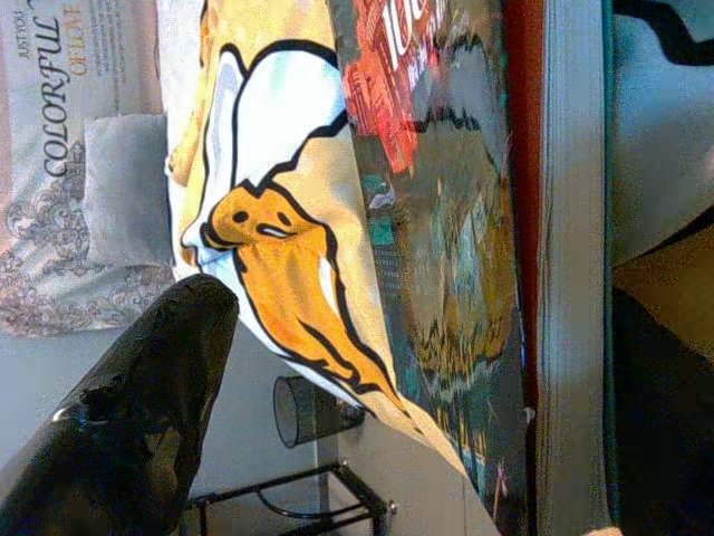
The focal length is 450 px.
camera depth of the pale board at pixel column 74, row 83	0.884 metres
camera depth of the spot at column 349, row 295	0.237 metres
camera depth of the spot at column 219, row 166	0.297 metres
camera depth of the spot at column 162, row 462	0.066 metres
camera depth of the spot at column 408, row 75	0.108 metres
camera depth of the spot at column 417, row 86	0.101 metres
